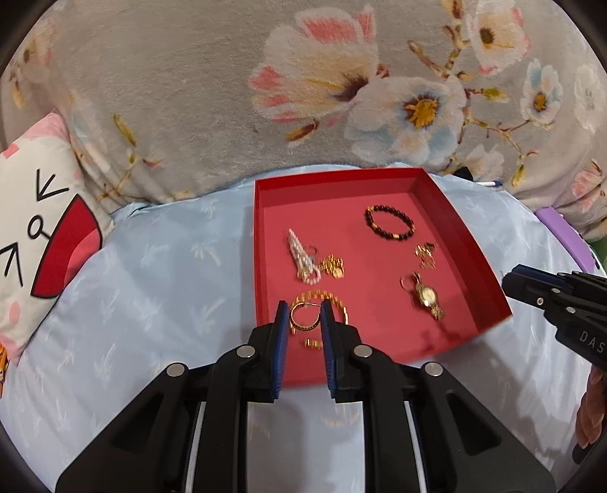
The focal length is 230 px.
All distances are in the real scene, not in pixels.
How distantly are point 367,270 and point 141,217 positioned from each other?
1.240 ft

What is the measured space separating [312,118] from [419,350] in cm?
32.9

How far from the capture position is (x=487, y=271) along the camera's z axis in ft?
0.64

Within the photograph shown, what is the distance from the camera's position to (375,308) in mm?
224

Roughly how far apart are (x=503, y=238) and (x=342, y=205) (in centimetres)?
27.9

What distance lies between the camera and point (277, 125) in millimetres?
313

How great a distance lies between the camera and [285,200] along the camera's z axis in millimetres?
317

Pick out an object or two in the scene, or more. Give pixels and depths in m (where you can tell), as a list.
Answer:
- gold hoop earring (305, 321)
- pearl clip (302, 258): 0.252 m
- gold watch (427, 298): 0.214 m
- white cat-face cushion (34, 228)
- gold chain bracelet (334, 298)
- red tray (334, 188): 0.314 m

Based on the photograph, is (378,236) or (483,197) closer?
(378,236)

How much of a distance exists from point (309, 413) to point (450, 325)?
0.17 meters

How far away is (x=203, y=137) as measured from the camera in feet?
1.01

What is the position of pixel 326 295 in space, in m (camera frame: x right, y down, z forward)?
(0.024, 0.051, 0.235)

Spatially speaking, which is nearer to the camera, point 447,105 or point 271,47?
point 271,47

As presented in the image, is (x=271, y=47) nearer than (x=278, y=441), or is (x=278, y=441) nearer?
(x=278, y=441)

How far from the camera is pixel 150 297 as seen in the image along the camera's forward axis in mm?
232

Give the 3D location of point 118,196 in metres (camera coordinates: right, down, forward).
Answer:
(-0.376, -0.101, 0.354)

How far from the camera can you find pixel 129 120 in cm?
24.8

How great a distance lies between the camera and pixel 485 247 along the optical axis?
0.27 m
